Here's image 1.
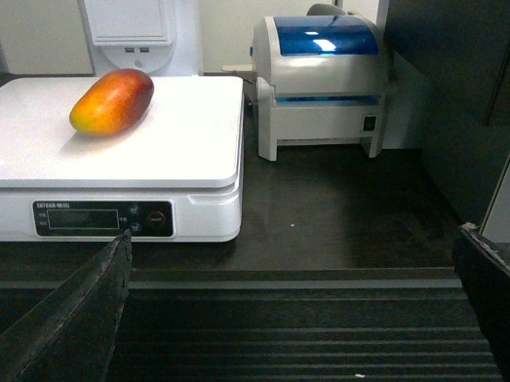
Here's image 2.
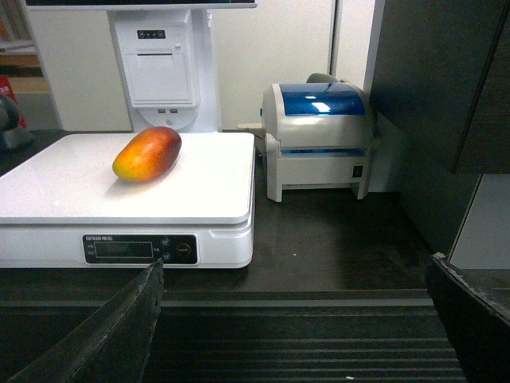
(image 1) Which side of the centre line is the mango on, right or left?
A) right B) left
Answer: B
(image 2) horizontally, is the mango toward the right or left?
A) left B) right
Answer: A
